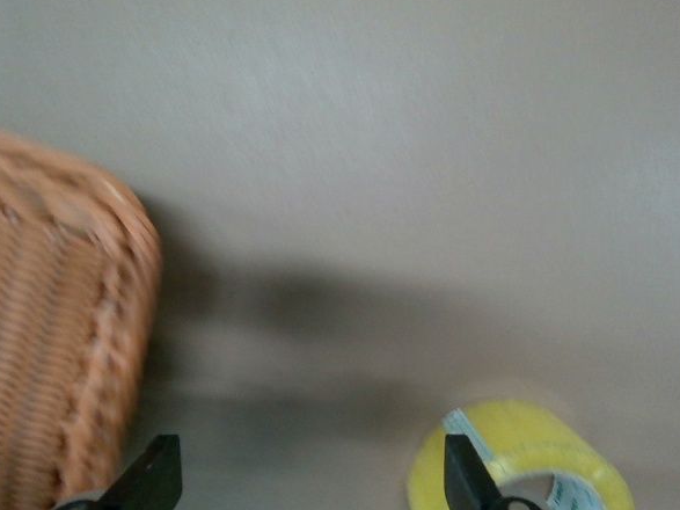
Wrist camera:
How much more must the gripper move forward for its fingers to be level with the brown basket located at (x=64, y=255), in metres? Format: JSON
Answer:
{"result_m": 0.057}
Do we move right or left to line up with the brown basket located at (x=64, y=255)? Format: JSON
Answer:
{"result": "left"}
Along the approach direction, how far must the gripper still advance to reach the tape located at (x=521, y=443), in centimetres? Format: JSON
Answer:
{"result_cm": 5.6}
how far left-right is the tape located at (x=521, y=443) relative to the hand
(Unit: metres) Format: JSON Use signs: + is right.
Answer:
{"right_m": 0.100}
